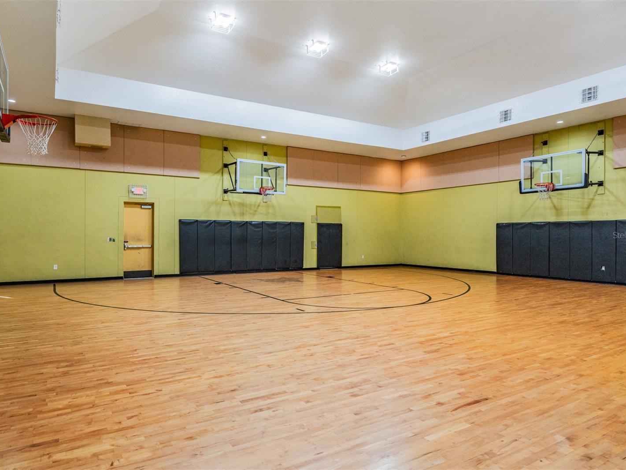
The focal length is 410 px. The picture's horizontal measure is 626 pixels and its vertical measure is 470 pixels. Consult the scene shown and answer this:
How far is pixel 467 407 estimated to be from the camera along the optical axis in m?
3.09

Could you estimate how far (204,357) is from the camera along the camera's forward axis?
424 cm

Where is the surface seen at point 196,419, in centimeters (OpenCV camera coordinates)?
(-81, 128, 282)

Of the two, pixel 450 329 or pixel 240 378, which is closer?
pixel 240 378

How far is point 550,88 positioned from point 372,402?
10839 mm

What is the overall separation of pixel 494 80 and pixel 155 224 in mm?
10180

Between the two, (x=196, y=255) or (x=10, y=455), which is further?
(x=196, y=255)

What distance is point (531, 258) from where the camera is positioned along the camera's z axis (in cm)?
1288

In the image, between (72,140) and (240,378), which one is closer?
(240,378)

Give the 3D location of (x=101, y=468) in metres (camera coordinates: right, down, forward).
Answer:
(-1.15, 1.26, 2.19)

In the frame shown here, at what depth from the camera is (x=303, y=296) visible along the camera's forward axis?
8.42 m

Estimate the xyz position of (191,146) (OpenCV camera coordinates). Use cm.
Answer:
(-377, -274, 1260)

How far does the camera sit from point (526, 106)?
37.5 ft

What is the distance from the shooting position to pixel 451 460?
2.36m

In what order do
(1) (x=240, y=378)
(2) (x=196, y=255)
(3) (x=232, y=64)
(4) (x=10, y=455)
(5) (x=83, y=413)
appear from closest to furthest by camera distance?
(4) (x=10, y=455) → (5) (x=83, y=413) → (1) (x=240, y=378) → (3) (x=232, y=64) → (2) (x=196, y=255)

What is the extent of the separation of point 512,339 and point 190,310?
4824 mm

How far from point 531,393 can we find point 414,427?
4.06 ft

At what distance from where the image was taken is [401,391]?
3.40 m

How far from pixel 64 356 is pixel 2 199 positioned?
805 centimetres

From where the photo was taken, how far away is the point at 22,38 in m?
6.41

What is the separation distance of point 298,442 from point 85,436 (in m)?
1.34

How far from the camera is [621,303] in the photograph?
7.98 metres

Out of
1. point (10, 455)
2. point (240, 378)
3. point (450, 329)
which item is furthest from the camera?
point (450, 329)
